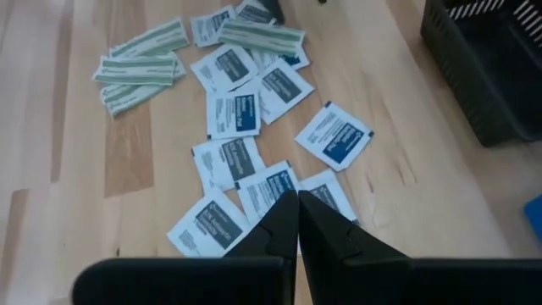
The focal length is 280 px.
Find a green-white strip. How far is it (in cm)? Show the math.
Pixel: (268, 38)
Edge pixels: (220, 30), (301, 43)
Size in the image = √((301 - 220)² + (43 - 30)²) = 82 px
Actual size ≈ 8.6 cm
Depth = focal length · actual size / size in the image = 280 · 8.6 / 82 = 29.4 cm
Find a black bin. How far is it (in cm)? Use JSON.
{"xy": [480, 33], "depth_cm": 26.6}
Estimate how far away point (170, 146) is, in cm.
25.4
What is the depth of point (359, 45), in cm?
27.7
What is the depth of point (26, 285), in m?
0.221
